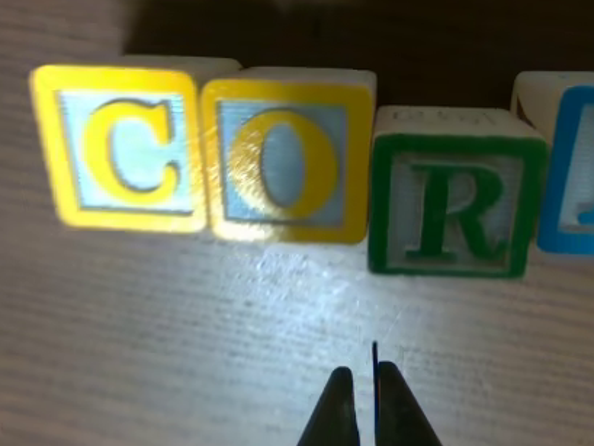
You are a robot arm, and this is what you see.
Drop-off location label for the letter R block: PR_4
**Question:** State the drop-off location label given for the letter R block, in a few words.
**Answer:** Location PR_4

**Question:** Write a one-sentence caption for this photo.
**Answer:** Colourful letter blocks sit in a row on a wood-grain surface in front of a dark gripper.

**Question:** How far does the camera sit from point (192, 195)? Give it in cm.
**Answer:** 9.1 cm.

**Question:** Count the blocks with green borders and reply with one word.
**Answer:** One

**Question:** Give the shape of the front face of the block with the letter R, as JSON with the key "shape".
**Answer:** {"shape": "square"}

